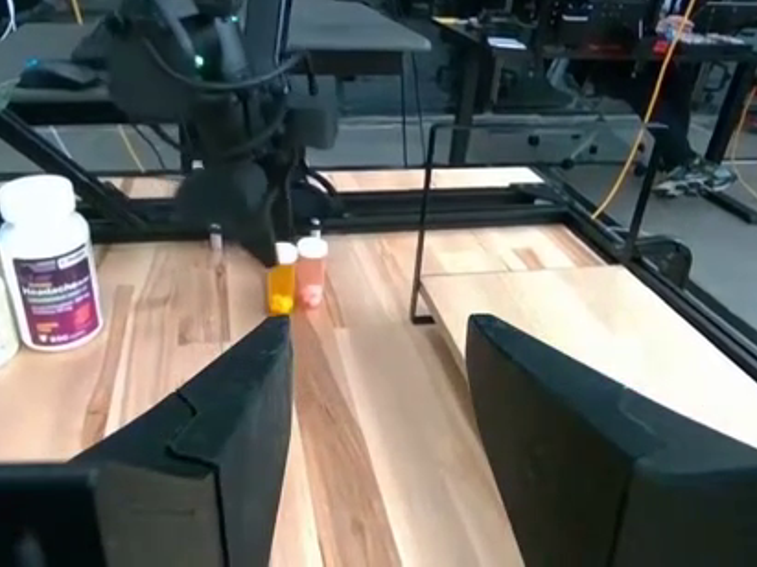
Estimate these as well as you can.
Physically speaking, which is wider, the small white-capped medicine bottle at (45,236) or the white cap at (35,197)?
the small white-capped medicine bottle
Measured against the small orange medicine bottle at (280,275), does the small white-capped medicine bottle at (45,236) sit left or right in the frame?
left
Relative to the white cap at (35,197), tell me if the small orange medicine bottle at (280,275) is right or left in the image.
right
